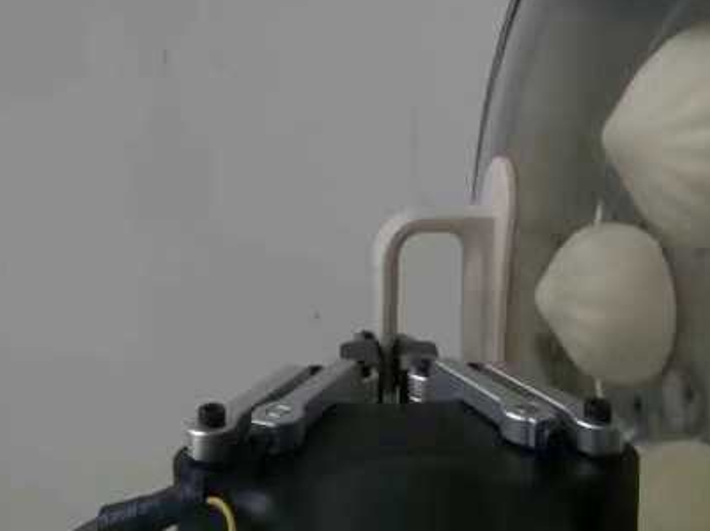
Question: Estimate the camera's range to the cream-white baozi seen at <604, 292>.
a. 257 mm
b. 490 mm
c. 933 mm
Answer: a

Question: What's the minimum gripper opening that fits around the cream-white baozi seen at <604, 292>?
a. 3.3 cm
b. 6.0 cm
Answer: b

